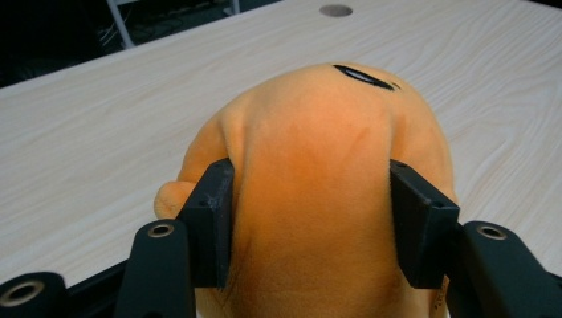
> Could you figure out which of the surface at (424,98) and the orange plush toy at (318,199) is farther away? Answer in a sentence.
Between the surface at (424,98) and the orange plush toy at (318,199), the object deeper in the scene is the surface at (424,98).
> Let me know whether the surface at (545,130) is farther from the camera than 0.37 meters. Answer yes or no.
no
